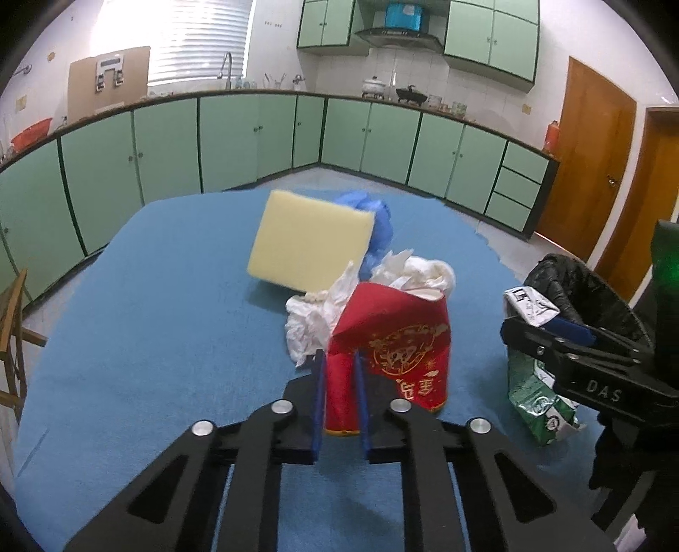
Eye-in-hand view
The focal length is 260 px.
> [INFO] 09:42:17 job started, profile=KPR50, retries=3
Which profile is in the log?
The profile in the log is KPR50.
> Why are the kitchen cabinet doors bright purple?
The kitchen cabinet doors are actually pale green, not purple.
> i need the depth for the blue table at <148, 297>
20.0 cm
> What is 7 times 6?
Seven times six is 42.
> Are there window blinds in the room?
Yes, there are.
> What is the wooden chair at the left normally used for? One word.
Sitting
